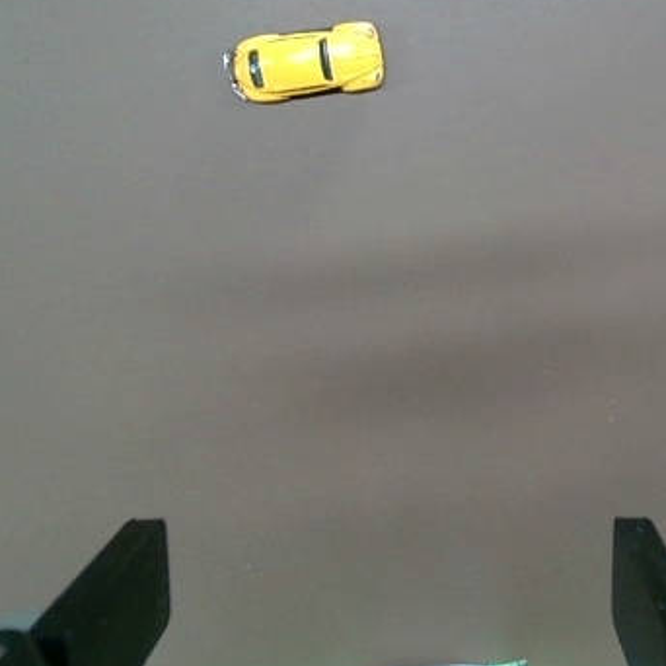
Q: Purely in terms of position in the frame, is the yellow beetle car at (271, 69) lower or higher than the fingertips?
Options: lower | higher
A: higher
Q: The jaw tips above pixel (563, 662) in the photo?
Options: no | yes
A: yes
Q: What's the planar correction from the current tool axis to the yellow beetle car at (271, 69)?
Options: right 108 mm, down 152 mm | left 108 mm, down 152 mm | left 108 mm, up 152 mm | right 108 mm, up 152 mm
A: left 108 mm, up 152 mm
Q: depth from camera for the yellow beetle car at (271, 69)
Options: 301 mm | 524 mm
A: 524 mm
